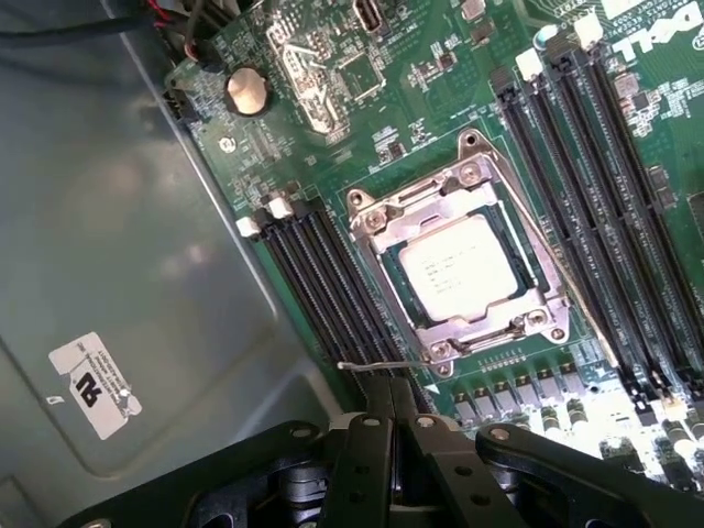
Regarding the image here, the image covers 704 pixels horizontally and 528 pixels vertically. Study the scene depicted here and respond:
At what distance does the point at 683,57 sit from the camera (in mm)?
151

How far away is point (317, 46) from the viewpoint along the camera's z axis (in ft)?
0.610

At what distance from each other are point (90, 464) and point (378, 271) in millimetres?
134

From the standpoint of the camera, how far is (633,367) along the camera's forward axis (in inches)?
7.32

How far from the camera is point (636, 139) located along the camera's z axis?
16.3 cm

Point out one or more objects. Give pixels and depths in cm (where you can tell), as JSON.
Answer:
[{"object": "silver cpu cover", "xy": [382, 223], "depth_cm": 19.5}, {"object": "green motherboard", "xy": [418, 89], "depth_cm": 18.0}, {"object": "thin wire locking lever", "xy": [363, 366]}, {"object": "grey case wall", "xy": [122, 276], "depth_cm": 15.4}]

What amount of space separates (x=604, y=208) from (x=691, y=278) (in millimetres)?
45

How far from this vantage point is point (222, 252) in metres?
0.209

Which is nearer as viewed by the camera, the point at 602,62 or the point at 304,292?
the point at 602,62

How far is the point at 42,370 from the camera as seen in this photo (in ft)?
0.391

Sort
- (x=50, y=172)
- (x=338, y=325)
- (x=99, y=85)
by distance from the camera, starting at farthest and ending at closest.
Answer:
(x=338, y=325) > (x=99, y=85) > (x=50, y=172)

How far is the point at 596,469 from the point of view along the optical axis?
87mm

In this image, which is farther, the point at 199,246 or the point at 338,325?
the point at 338,325

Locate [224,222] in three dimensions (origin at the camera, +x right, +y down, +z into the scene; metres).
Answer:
(-0.064, -0.023, 0.218)

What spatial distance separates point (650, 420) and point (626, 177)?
100 mm

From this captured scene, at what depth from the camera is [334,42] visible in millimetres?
183

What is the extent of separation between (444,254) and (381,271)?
3.3 centimetres

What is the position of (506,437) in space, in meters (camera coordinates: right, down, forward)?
(0.037, 0.040, 0.102)
